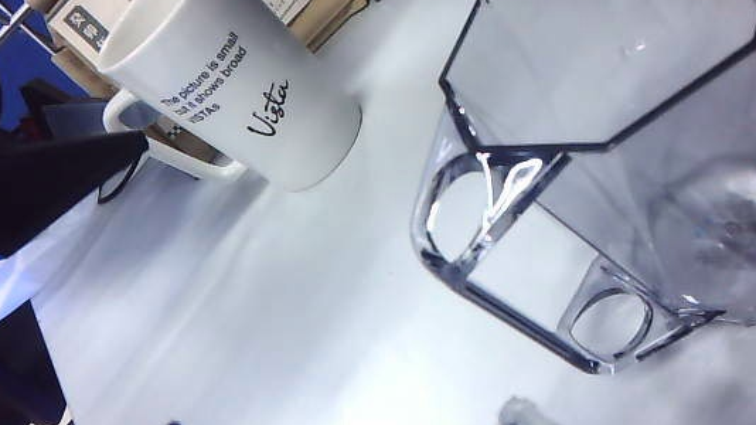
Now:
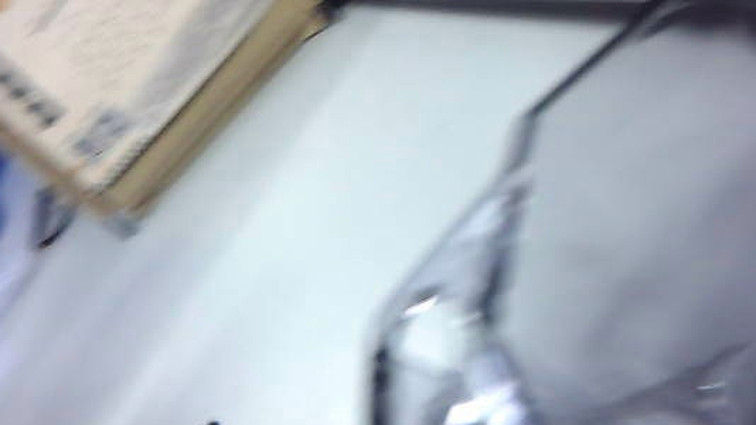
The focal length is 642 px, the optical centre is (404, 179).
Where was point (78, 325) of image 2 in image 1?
[147, 252]
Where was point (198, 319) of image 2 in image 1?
[266, 224]
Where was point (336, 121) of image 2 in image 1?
[381, 69]
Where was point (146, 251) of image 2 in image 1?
[210, 188]
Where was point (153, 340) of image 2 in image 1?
[224, 247]
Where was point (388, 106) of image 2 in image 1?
[427, 52]
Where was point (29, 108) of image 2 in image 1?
hidden
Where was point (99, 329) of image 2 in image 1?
[169, 250]
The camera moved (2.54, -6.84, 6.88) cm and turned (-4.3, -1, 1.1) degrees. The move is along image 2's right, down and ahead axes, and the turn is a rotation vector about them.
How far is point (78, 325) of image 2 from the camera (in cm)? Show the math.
In image 1: (147, 252)
Lens distortion: small
With the camera's turn undone = (147, 252) rotated by (4.3, 1, -1.1) degrees = (162, 208)
Parallax in y = 208 − 325 = -117 px
Pixels from centre = 208 − 179 = 29 px
Depth = (focal length × move down − pixels from centre × move ahead) / parallax = (642 × (-6.84) − 29 × 6.88) / (-117) = (-4391.28 − 199.52) / (-117) = -4590.8 / (-117) = 39.2 cm
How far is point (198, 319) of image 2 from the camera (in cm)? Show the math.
In image 1: (266, 224)
Lens distortion: small
With the camera's turn undone = (266, 224) rotated by (4.3, 1, -1.1) degrees = (278, 178)
Parallax in y = 178 − 319 = -141 px
Pixels from centre = 178 − 179 = -1 px
Depth = (focal length × move down − pixels from centre × move ahead) / parallax = (642 × (-6.84) − (-1) × 6.88) / (-141) = (-4391.28 − (-6.88)) / (-141) = -4384.4 / (-141) = 31.1 cm
